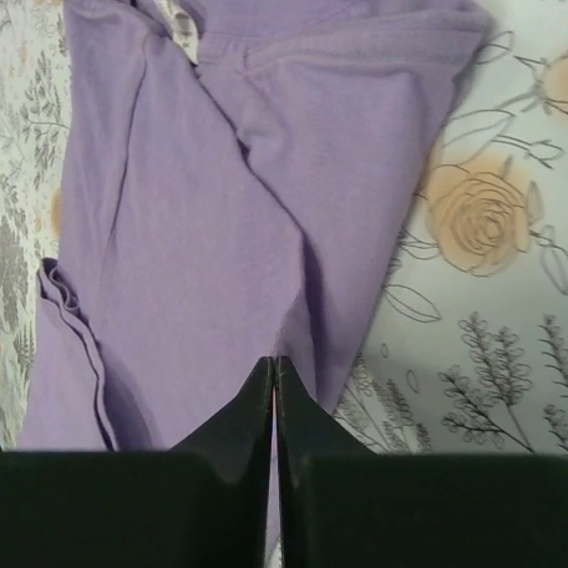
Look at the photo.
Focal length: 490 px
Which way do we move the white label located at 183,26 to line it up with the gripper, right or left in the photo?
(A) right
(B) left
Answer: A
Which sideways direction is toward the purple cloth located at 238,186 for the gripper, left or right?
(A) left
(B) right
Answer: A
To drag the purple cloth located at 238,186 across to the white label located at 183,26, does it go up or down in the image?
(A) up
(B) down
Answer: A
